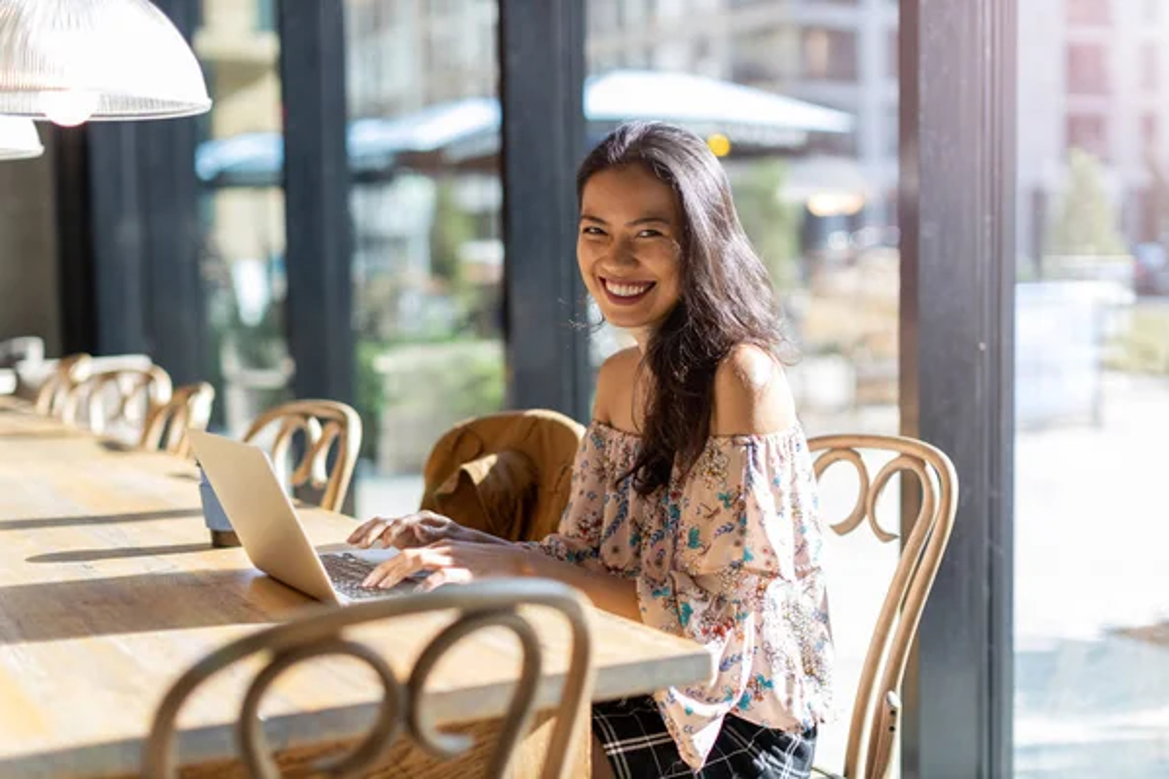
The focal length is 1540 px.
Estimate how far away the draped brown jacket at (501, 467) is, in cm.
243.8
